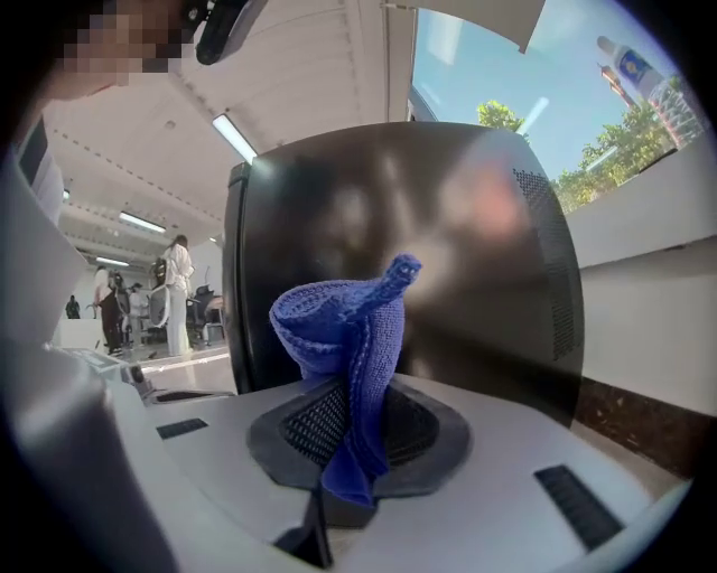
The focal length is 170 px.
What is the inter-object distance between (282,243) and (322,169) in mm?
83

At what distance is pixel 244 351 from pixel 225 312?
0.042 meters

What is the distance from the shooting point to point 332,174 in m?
0.144

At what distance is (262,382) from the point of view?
0.430 ft

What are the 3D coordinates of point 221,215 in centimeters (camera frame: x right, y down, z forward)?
(-336.5, -176.1, 315.2)

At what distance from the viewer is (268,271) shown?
135 mm

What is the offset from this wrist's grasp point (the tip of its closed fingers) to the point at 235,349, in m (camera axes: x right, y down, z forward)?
(-0.111, 0.004, 0.025)

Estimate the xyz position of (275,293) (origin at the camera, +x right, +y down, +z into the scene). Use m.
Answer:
(-0.075, 0.004, 0.135)

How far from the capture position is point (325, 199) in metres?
0.141

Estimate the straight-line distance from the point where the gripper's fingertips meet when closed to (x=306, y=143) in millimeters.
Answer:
222

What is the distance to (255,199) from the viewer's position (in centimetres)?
13.7

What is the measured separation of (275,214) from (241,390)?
0.173m

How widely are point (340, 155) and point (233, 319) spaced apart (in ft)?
0.629

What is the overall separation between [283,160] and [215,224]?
5.071 metres

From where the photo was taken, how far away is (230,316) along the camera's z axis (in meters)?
0.134

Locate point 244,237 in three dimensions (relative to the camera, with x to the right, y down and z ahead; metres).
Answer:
(-0.110, -0.048, 0.136)

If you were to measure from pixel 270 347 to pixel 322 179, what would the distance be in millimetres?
161

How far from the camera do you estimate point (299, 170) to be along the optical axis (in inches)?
5.61

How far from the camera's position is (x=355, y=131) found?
0.148 meters

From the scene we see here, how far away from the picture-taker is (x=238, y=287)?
13.5 centimetres
